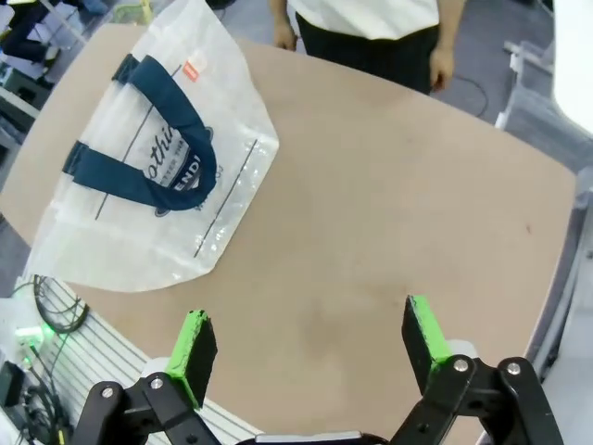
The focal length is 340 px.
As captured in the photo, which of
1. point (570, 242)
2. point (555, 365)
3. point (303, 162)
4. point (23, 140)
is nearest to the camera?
point (303, 162)

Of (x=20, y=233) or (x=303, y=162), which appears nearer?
(x=303, y=162)

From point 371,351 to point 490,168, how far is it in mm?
340

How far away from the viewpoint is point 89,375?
65.6 cm

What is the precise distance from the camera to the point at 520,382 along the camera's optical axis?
0.076m

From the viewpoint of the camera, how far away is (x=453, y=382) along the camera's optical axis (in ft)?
0.267

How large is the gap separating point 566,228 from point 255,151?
1.762 ft

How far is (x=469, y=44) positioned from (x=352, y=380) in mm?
1866

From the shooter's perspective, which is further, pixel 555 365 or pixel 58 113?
pixel 555 365

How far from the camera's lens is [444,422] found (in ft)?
0.225

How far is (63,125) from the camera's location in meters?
0.659

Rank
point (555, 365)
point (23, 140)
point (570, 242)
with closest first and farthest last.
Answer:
point (555, 365)
point (570, 242)
point (23, 140)

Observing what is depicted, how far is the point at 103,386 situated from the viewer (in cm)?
8.4

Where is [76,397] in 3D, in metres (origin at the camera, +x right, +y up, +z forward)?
(-0.559, -0.427, 0.648)

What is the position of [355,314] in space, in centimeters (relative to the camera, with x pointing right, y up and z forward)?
(8.3, -12.2, 46.6)

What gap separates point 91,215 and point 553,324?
1.588 m

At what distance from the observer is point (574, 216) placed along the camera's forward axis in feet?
3.904

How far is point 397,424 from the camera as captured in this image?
42.1cm

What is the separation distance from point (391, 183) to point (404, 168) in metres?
0.033

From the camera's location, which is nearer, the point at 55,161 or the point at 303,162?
the point at 303,162

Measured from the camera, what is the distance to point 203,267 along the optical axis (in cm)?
50.6

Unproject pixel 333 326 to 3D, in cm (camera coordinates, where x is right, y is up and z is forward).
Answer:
(5.2, -14.0, 46.7)

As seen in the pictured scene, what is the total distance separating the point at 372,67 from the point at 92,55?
72.5cm
